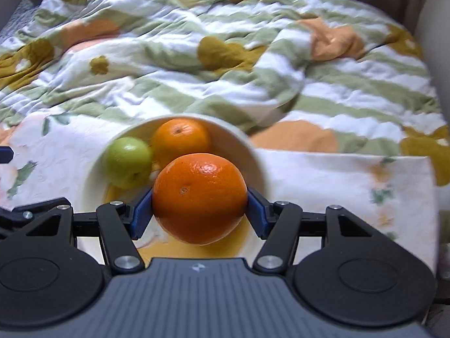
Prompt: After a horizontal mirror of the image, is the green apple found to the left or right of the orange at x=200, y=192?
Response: Right.

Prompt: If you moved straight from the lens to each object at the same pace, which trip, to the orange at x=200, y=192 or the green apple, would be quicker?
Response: The orange.

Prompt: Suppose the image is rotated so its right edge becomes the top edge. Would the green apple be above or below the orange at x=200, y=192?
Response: Below.

